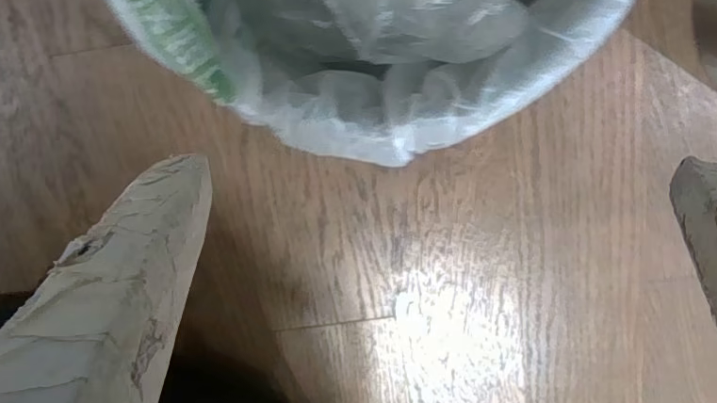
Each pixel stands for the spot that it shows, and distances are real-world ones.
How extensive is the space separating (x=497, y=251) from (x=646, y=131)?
0.181 metres

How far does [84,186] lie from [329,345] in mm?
291

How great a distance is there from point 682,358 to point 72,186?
0.654 m

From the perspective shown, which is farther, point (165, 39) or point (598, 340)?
point (598, 340)

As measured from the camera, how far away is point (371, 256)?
0.608m

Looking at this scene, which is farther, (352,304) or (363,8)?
(352,304)

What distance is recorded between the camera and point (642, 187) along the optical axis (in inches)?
22.31

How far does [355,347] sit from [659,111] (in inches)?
15.15

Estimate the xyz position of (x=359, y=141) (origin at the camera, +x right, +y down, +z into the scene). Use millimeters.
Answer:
(1, -25, 249)

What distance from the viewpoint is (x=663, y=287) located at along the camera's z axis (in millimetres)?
604

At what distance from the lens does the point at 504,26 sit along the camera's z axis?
238 mm

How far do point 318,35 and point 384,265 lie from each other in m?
0.388

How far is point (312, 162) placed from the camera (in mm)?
573

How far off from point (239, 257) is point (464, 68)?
422mm

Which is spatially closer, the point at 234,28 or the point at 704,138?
the point at 234,28

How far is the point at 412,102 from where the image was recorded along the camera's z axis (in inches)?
9.62

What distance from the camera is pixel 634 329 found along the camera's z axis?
623 mm

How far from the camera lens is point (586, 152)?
21.94 inches

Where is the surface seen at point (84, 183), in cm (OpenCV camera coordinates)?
(-26.0, -1.8, 59.2)

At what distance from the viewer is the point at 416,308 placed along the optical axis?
62.8 cm

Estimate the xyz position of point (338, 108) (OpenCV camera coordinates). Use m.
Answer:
(-0.008, -0.037, 0.245)
